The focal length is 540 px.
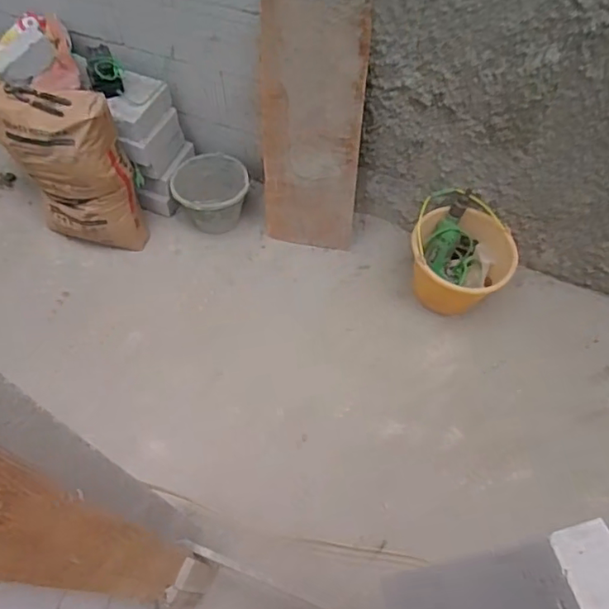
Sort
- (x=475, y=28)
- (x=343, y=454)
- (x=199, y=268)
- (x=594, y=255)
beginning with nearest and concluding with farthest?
(x=475, y=28) < (x=343, y=454) < (x=594, y=255) < (x=199, y=268)

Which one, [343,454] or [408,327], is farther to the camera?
[408,327]

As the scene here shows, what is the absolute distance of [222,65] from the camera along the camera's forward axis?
1.63 m

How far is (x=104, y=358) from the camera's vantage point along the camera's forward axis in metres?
1.62

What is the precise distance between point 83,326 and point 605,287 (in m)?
1.61

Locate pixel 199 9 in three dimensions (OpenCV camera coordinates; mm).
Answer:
(-288, -792, 1536)

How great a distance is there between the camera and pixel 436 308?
1.66 meters

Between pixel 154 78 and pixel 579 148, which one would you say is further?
pixel 154 78

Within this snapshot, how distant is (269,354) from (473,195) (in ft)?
2.46

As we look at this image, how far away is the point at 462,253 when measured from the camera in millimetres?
1686

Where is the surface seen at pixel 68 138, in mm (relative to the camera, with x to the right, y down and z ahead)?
(-655, -454, 1520)

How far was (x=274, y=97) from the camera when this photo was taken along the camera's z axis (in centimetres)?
154.0

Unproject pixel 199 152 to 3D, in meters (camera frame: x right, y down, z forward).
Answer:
(-0.369, -0.522, 1.925)

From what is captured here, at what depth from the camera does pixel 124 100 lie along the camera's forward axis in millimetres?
1662

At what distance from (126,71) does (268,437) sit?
1.20 m

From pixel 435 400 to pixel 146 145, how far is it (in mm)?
1153

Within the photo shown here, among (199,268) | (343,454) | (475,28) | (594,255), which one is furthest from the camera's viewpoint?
(199,268)

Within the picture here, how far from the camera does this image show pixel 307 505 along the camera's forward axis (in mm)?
1404

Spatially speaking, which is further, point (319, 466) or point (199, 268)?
point (199, 268)

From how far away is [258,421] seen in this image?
1.50 m

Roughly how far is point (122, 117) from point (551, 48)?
1152 mm

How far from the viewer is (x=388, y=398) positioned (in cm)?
150.9

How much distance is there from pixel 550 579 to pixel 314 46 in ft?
4.25
